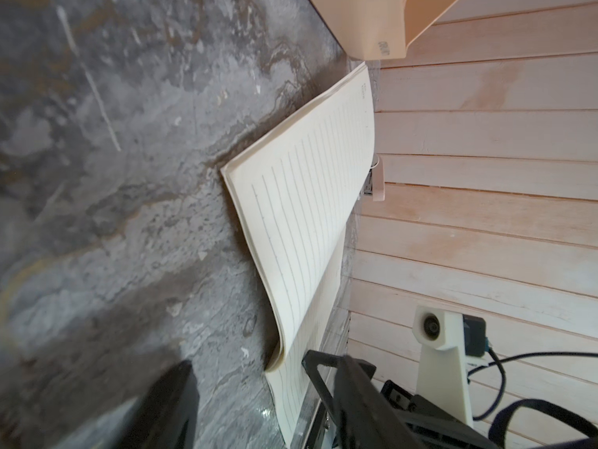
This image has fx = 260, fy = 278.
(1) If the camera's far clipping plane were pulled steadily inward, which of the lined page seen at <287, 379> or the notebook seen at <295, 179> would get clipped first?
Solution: the lined page
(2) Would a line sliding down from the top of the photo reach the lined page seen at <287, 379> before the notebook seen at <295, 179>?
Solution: no
